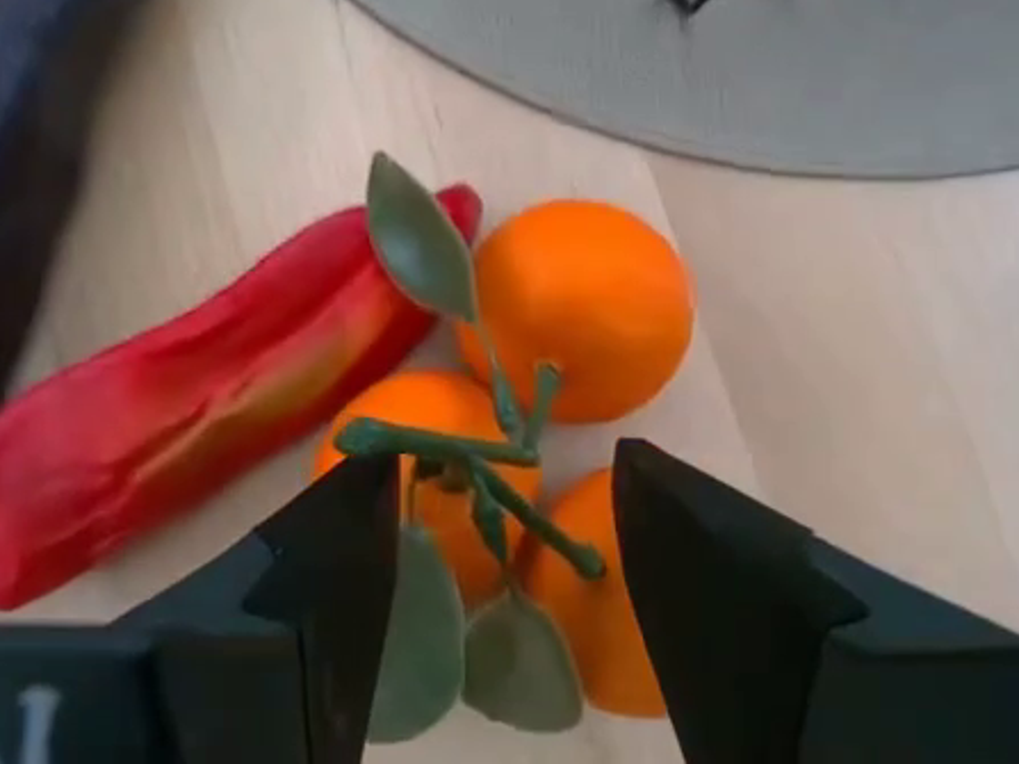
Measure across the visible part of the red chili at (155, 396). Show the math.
Physical size ≈ 3.3 cm
Endpoints: (123, 342), (213, 493)
Size in pixels = √((213 - 123)² + (493 - 342)²) = 176 px
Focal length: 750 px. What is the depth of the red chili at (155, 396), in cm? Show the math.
Depth = focal length × physical size / size in pixels = 750 × 3.3 / 176 = 14.1 cm
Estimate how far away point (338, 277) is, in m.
0.144
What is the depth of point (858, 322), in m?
0.166
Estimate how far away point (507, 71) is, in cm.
17.3
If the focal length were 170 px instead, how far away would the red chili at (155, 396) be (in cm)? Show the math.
Depth = focal length × physical size / size in pixels = 170 × 3.3 / 176 = 3.2 cm
